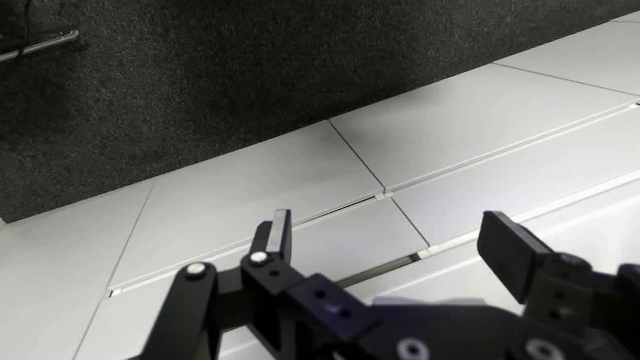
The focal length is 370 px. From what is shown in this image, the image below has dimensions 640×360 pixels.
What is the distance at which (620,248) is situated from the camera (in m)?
0.500

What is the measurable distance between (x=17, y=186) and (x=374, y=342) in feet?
4.880

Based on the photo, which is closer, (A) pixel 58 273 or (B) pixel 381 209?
(B) pixel 381 209

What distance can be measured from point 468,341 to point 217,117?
1.183 meters

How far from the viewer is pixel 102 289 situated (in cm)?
75.8

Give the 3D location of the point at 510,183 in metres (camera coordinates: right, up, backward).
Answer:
(0.349, -0.006, -0.674)

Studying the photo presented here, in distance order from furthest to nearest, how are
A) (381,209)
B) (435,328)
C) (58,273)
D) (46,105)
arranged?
1. (46,105)
2. (58,273)
3. (381,209)
4. (435,328)

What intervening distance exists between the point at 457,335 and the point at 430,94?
1.184m

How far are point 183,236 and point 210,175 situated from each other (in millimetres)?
316

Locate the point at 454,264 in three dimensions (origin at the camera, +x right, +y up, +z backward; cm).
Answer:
(20.3, -12.9, -55.7)

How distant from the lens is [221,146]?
4.048 feet

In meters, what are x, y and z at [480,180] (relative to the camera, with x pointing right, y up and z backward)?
(0.310, -0.001, -0.710)

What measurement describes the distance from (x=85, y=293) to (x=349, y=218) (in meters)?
0.563

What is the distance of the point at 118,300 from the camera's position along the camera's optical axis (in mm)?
709

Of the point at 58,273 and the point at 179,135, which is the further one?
the point at 179,135

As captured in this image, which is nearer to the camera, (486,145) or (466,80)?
(486,145)

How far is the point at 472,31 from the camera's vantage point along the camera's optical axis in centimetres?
119.2

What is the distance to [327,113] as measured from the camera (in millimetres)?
1237

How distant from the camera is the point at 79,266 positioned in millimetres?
867

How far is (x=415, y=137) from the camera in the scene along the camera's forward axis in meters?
0.944

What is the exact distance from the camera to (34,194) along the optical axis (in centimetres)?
121.4

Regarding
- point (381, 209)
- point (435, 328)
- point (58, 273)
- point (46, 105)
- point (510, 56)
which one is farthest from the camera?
point (510, 56)

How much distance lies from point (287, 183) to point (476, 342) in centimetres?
85.7
